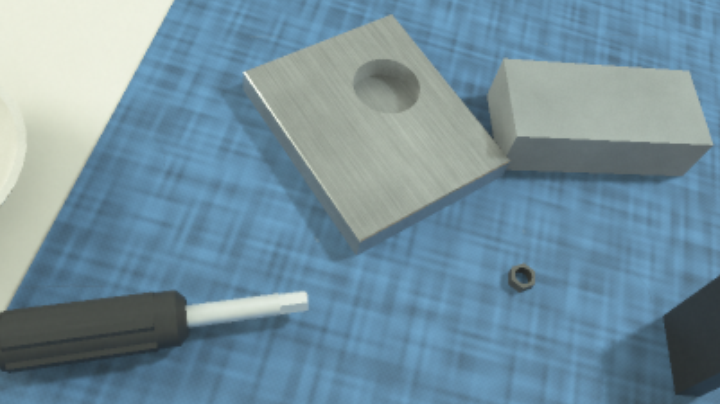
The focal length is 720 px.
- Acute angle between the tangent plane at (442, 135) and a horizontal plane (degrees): 0
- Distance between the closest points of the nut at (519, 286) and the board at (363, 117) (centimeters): 3.7
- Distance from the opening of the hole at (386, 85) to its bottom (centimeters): 1.1
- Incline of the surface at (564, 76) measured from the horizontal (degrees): 0
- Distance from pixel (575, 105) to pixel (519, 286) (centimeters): 8.2
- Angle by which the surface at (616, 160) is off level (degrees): 90
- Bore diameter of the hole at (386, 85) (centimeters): 2.9
